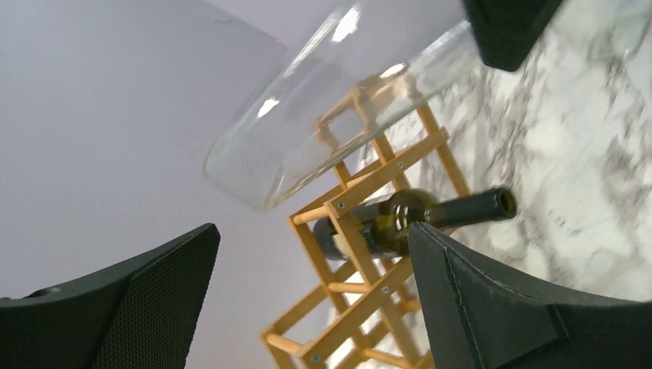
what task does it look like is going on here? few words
Putting a bottle in or taking it from a rack
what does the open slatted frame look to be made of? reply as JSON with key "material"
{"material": "wood"}
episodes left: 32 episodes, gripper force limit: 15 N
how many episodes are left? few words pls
32 episodes
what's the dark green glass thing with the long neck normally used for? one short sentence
It is normally used to hold wine.
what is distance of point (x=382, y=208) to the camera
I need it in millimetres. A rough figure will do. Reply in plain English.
That's 365 mm.
